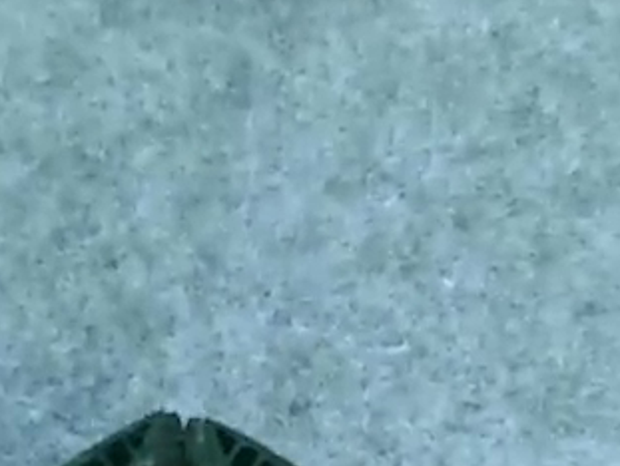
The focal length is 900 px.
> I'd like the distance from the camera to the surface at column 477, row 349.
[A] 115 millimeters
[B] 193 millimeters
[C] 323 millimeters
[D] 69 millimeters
B
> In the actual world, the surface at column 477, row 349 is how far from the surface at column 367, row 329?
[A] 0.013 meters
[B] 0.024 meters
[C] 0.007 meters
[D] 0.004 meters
B
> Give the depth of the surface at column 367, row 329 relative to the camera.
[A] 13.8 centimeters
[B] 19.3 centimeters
B
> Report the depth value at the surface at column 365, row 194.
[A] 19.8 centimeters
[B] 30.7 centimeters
A
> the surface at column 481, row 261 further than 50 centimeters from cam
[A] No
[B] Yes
A
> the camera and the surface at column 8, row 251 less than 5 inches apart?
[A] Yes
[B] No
B
